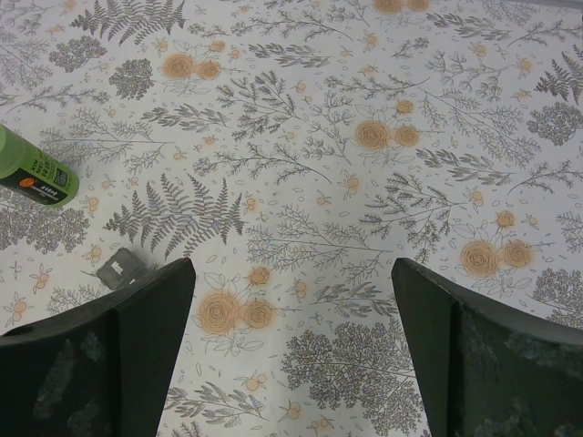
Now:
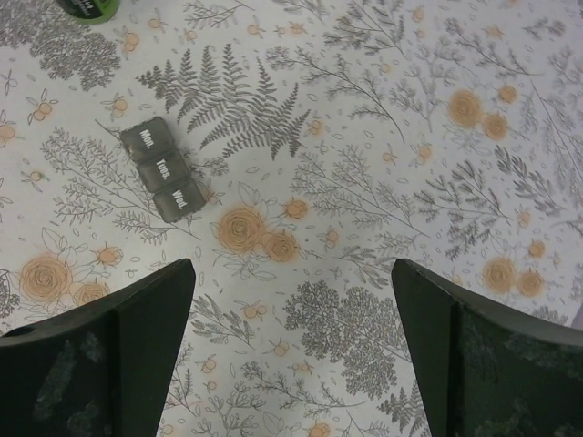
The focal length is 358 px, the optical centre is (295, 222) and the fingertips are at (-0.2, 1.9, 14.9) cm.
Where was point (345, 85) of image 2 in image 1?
[263, 161]
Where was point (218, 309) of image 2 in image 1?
[222, 392]
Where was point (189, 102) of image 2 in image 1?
[146, 228]
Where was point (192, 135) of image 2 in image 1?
[156, 251]
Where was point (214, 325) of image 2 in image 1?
[223, 409]
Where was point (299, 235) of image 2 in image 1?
[270, 297]
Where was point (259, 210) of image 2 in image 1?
[228, 290]
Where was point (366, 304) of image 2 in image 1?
[358, 337]
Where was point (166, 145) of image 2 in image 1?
[133, 267]
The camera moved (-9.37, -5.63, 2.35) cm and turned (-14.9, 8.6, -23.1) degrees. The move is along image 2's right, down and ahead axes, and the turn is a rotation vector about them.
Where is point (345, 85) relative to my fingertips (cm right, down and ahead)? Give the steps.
In image 1: (263, 161)
Lens distortion: small
With the camera's turn undone = (263, 161) rotated by (14.9, -8.6, 23.1) degrees = (253, 38)
Disparity in x = 253 - 345 = -92 px
Pixels from centre = 253 - 295 = -42 px
Depth = (focal length × move right - pixels from centre × move ahead) / disparity = (358 × (-9.37) - (-42) × 2.35) / (-92) = (-3354.46 - (-98.7)) / (-92) = -3255.76 / (-92) = 35.4 cm
Right of the camera = (x - centre x) × depth / focal length = (345 - 295) × 35.4 / 358 = 4.9 cm
Down from the camera = (y - centre y) × depth / focal length = (85 - 222) × 35.4 / 358 = -13.5 cm
From the fingertips = (right, down, depth) - fingertips = (4.9, -13.5, 35.4) - (-0.2, 1.9, 14.9) = (5.1, -15.4, 20.5) cm
Would the fingertips close on that exact spot? no
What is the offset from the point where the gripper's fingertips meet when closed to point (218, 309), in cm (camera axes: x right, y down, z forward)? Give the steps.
In image 1: (222, 392)
Lens distortion: small
With the camera's turn undone = (222, 392) rotated by (14.9, -8.6, 23.1) degrees = (130, 246)
Disparity in x = 130 - 218 = -88 px
Pixels from centre = 130 - 295 = -165 px
Depth = (focal length × move right - pixels from centre × move ahead) / disparity = (358 × (-9.37) - (-165) × 2.35) / (-88) = (-3354.46 - (-387.75)) / (-88) = -2966.71 / (-88) = 33.7 cm
Right of the camera = (x - centre x) × depth / focal length = (218 - 295) × 33.7 / 358 = -7.2 cm
Down from the camera = (y - centre y) × depth / focal length = (309 - 222) × 33.7 / 358 = 8.2 cm
From the fingertips = (right, down, depth) - fingertips = (-7.2, 8.2, 33.7) - (-0.2, 1.9, 14.9) = (-7.0, 6.3, 18.8) cm
Would the fingertips close on that exact spot? no
